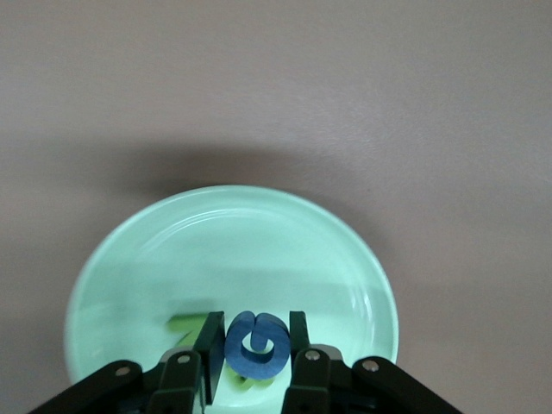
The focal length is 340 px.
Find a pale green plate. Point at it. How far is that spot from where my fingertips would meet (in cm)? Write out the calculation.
Where the fingertips would meet: at (256, 329), depth ~ 16.4 cm
Pale green plate: at (233, 249), depth ~ 21.0 cm
Forward = object depth - fingertip depth = 21.0 - 16.4 = 4.6 cm
Right of the fingertips ~ -1.7 cm
Down from the fingertips ~ -3.4 cm
Distance = sqrt(forward**2 + right**2 + down**2) = sqrt(4.6**2 + (-1.7)**2 + (-3.4)**2) = 6.0 cm
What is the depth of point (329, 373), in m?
0.108
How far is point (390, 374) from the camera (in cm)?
10.3
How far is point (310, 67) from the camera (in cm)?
19.7
